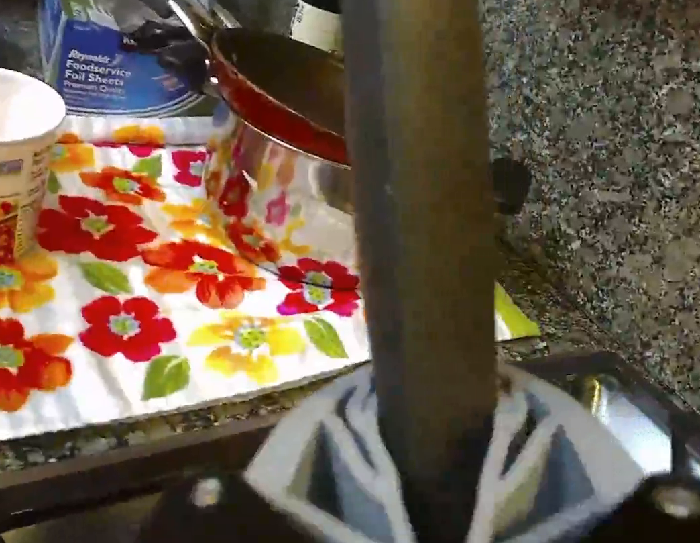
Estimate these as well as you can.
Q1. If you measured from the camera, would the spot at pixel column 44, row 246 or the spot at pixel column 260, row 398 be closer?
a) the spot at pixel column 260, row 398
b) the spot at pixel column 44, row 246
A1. a

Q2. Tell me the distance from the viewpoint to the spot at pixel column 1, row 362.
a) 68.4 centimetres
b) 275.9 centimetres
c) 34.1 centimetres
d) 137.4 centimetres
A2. c

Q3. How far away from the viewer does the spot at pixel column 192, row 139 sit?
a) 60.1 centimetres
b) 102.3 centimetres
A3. a

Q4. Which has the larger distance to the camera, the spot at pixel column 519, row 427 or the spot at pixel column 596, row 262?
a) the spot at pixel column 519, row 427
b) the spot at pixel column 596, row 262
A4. b

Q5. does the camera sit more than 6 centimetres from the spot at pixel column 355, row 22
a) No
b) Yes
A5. b

